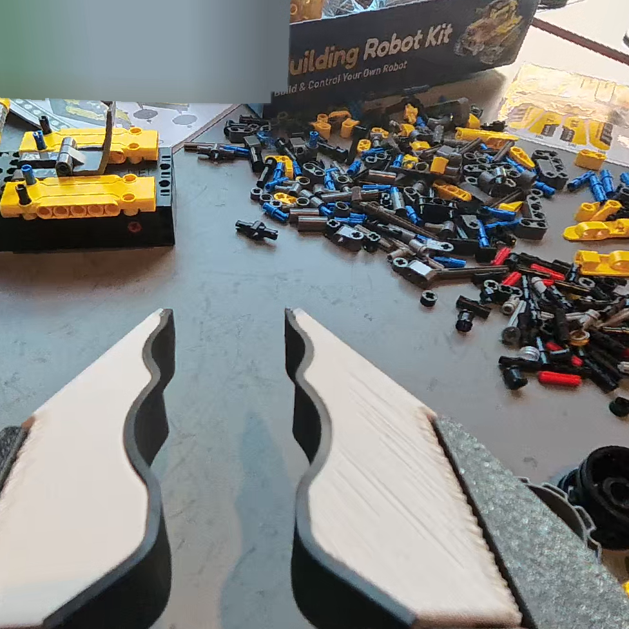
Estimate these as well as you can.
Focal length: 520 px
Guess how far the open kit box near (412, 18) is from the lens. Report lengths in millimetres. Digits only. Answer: 385
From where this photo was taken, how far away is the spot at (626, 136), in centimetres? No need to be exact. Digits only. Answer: 41
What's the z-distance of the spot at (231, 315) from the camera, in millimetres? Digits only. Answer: 246
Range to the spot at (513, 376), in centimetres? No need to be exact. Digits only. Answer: 23
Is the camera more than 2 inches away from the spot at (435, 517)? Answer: yep
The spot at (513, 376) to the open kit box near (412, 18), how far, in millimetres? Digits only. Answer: 270
